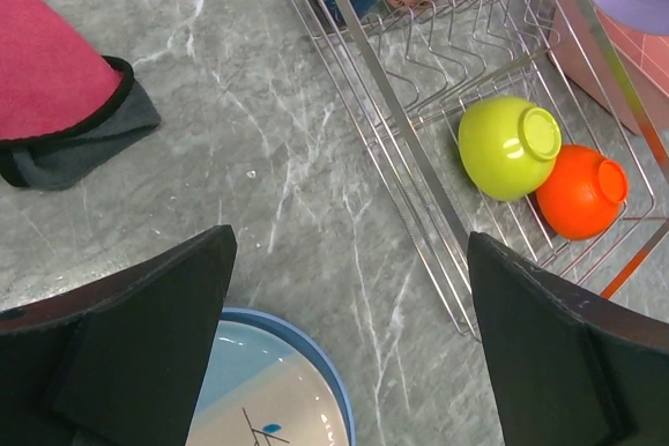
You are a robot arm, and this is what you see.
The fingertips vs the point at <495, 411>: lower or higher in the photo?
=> higher
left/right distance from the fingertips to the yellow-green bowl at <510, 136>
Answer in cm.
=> 14cm to the right
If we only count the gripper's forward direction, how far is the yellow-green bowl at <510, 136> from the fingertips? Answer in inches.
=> about 9in
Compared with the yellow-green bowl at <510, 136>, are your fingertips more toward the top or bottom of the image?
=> bottom
